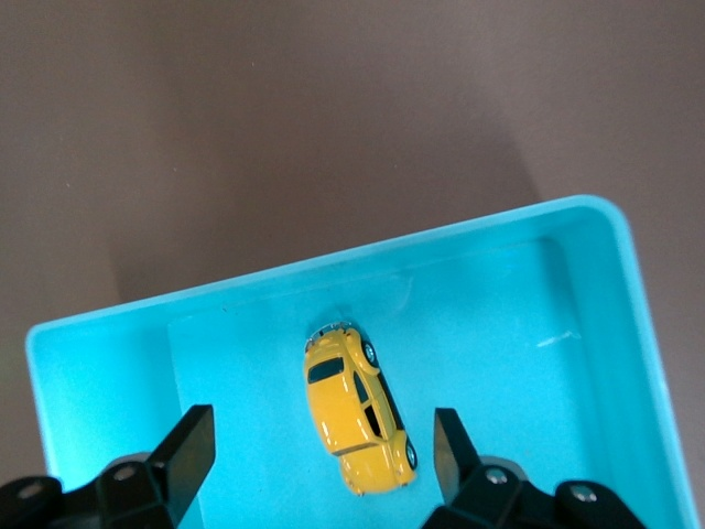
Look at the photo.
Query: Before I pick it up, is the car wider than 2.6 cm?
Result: Yes
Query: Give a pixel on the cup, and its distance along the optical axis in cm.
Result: Not in view
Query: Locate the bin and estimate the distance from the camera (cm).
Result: x=332, y=266, 22.9 cm
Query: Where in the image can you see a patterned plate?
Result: Can't see any patterned plate
